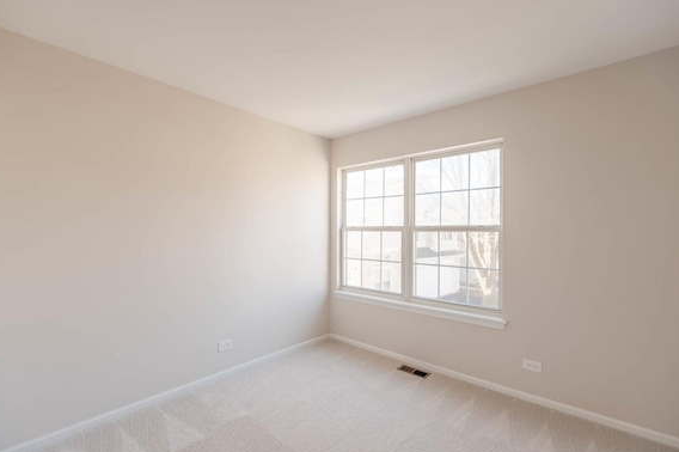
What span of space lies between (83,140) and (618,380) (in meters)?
4.15

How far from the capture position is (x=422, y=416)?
2.49 m

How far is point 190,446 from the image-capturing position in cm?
209

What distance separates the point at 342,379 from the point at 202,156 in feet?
8.01

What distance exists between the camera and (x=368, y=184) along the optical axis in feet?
13.4

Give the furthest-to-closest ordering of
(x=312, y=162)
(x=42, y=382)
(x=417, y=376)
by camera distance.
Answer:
1. (x=312, y=162)
2. (x=417, y=376)
3. (x=42, y=382)

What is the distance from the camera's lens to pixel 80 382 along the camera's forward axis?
223 centimetres

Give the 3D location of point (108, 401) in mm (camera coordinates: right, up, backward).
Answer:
(-1718, -1300, -2355)

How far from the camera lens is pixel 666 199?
7.39ft

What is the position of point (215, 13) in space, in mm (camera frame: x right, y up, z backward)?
(-701, 1196, -1867)

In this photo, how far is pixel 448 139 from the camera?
324 cm

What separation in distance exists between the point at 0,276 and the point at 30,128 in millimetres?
943

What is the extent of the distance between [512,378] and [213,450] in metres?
2.42

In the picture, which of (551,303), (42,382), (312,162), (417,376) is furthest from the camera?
(312,162)

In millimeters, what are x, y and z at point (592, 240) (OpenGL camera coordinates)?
(1877, -114, -2501)

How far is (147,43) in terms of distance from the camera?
2.15 metres

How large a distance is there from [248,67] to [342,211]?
87.7 inches

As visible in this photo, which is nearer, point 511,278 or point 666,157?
point 666,157

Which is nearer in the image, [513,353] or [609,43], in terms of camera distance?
[609,43]

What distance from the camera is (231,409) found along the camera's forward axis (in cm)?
254

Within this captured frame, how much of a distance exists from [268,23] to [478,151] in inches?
85.3

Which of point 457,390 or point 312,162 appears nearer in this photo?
point 457,390

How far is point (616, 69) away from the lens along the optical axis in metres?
2.43
